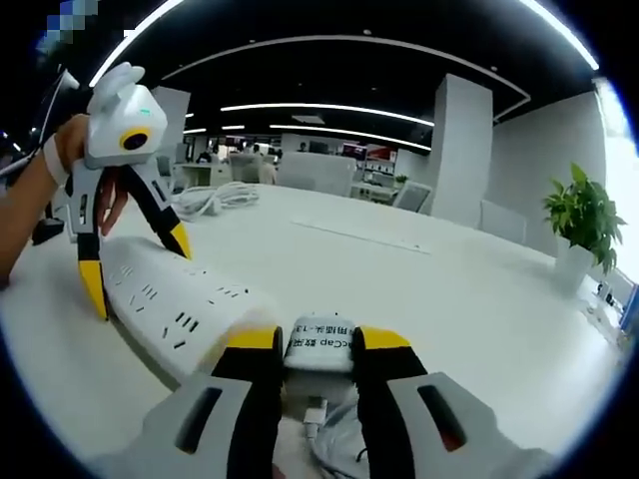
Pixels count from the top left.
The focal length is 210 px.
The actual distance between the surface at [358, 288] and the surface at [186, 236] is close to 8in.
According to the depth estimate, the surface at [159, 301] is 4in from the camera.
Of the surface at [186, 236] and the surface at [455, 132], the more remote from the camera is the surface at [455, 132].
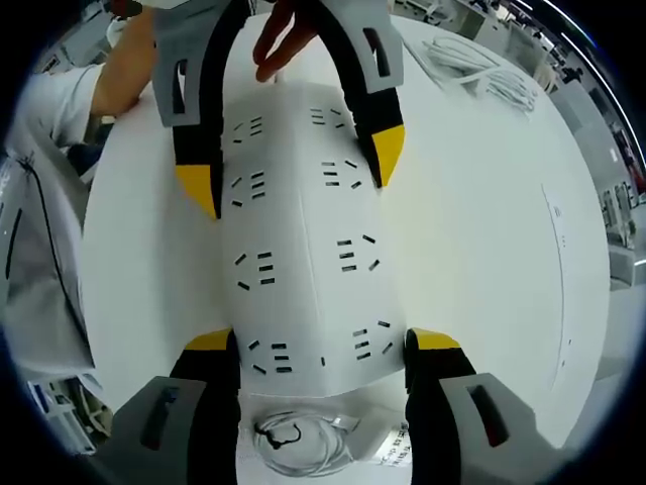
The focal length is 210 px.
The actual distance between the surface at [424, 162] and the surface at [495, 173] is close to 4in.
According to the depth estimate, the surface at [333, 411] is 4in from the camera.
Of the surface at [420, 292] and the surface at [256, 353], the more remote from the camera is the surface at [420, 292].
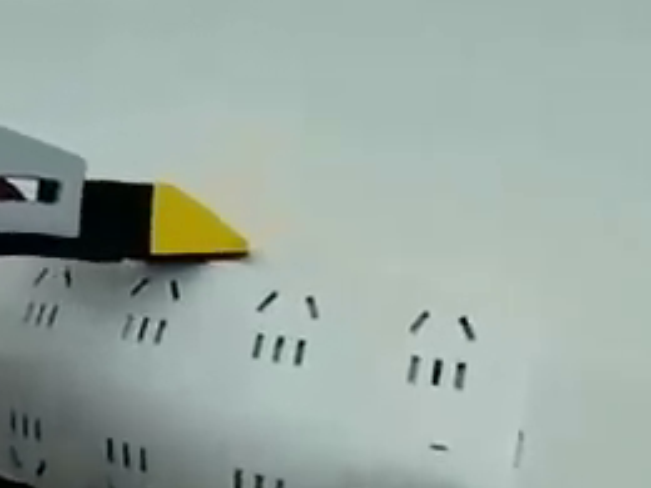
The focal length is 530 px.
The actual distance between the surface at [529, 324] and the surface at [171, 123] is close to 7in.
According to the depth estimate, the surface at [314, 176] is 8in from the camera.
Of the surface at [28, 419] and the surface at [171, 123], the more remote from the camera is the surface at [171, 123].
